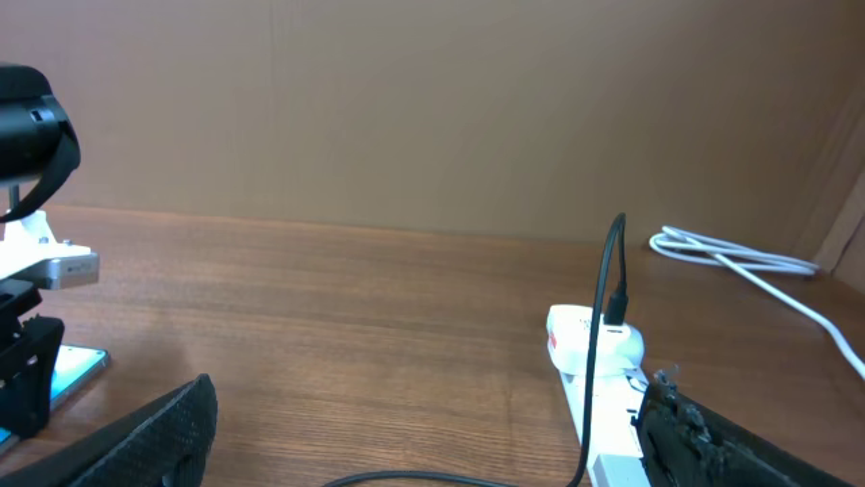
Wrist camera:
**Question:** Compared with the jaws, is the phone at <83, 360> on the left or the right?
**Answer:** left

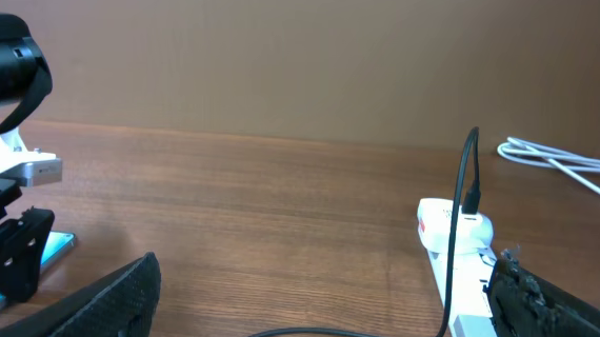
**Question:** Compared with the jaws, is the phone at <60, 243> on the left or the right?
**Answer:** left

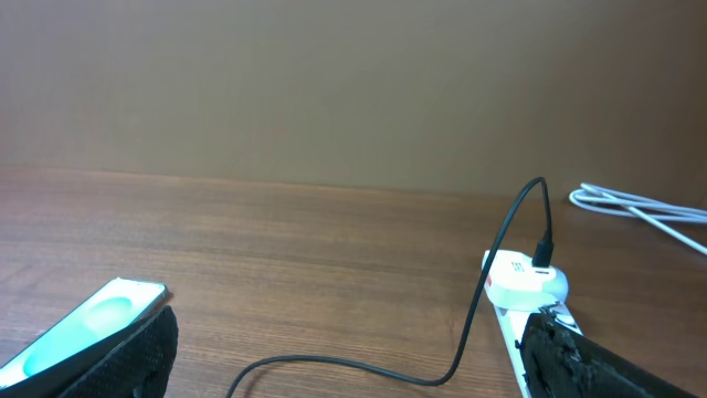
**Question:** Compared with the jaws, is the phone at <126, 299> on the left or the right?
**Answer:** left

